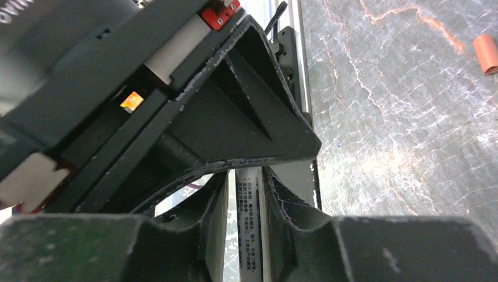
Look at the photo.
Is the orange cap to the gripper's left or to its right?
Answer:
right
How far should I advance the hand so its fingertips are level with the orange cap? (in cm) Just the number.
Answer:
10.7
